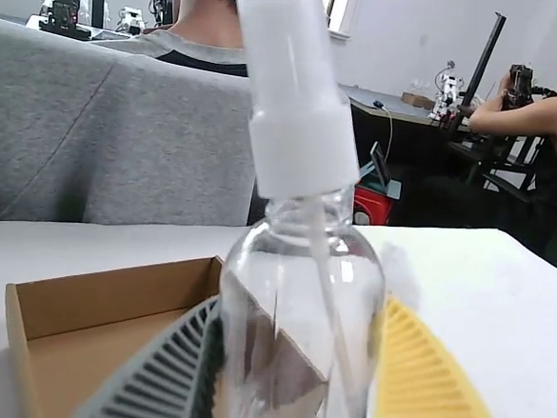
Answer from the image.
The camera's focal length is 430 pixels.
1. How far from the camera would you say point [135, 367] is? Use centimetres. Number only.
9.0
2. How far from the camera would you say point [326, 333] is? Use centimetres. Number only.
10.0
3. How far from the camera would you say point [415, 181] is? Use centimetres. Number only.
196.2
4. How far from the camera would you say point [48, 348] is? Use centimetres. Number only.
30.5
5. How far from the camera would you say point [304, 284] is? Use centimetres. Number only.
9.8
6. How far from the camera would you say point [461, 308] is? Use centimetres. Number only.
47.9
